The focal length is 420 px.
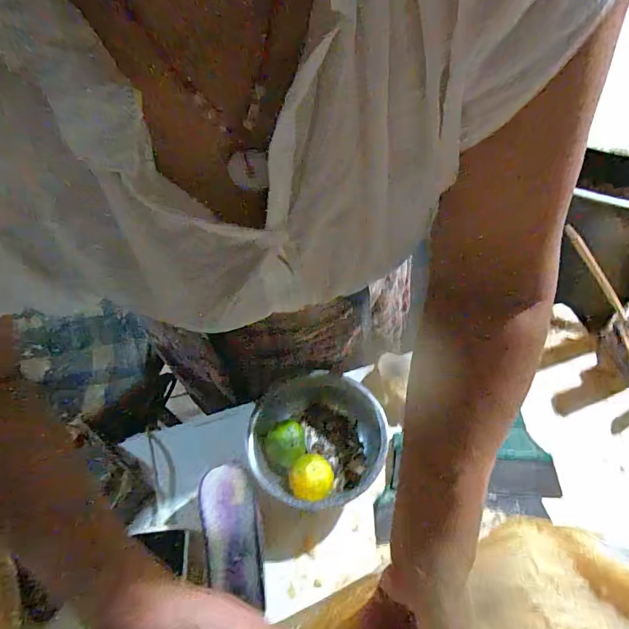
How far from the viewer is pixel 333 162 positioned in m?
0.214

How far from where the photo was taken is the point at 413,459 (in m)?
0.316

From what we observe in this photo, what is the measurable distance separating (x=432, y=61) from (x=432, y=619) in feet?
1.151

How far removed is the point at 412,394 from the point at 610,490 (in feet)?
1.180

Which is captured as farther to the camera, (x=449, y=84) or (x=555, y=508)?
(x=555, y=508)

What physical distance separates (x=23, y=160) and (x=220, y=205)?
0.290ft

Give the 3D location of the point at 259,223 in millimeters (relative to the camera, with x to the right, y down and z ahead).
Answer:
(-31, -50, 235)

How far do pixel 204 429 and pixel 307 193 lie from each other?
439mm

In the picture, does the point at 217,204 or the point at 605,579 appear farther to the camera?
the point at 605,579

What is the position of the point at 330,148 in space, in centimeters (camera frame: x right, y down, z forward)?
(0.8, -8.2, 20.9)

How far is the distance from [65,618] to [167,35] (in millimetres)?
547

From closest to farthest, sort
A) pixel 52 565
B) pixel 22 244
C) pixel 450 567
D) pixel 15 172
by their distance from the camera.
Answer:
pixel 15 172 → pixel 22 244 → pixel 450 567 → pixel 52 565

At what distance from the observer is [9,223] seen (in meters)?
0.205

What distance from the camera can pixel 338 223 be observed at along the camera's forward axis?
239mm

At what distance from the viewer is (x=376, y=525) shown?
0.487 meters

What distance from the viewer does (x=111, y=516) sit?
0.502m

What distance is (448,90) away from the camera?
190mm

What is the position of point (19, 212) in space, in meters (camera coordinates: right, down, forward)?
(-0.143, -0.049, 0.204)

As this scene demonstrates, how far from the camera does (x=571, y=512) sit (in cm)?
47.9

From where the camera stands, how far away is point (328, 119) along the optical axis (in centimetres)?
19.9

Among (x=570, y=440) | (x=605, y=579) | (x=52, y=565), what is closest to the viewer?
(x=605, y=579)

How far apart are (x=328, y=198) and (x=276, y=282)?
0.217ft

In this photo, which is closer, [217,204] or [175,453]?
[217,204]
